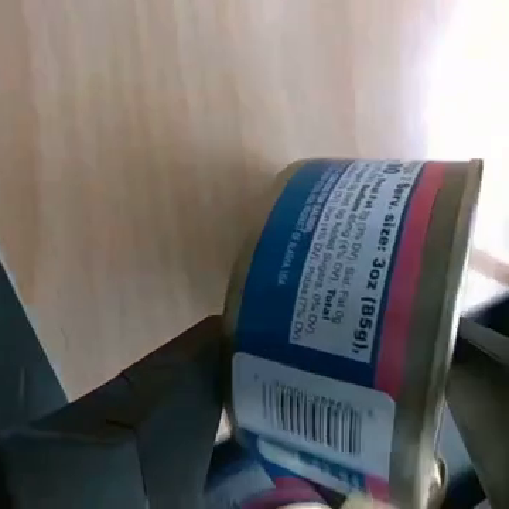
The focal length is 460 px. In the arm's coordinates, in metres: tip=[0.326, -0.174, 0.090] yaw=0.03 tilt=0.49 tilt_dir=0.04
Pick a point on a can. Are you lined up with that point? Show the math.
Can: pixel (351, 340)
Going straight down, the gripper lands at: (340, 333)
Gap right in the image ≈ -0.013 m (measured in the arm's xy plane; from this camera angle, the point appears right of the landing spot)
Gap up in the image ≈ 0.013 m
Image right, in the arm's axes = (cos(yaw), sin(yaw)) = (cos(0.03), sin(0.03)) = (1.000, 0.030)
Image up, in the arm's axes = (-sin(yaw), cos(yaw)) = (-0.030, 1.000)
Move = gap right × image right + gap up × image up = -0.013 × (1.000, 0.030) + 0.013 × (-0.030, 1.000) = (-0.013, 0.013) m
New position = tip + move = (0.326, -0.174) + (-0.013, 0.013) = (0.313, -0.161) m
Distance to move = √((-0.013)² + 0.013²) = 0.018 m
Lined up (within 0.02 m)? 0.018 < 0.02, so yes
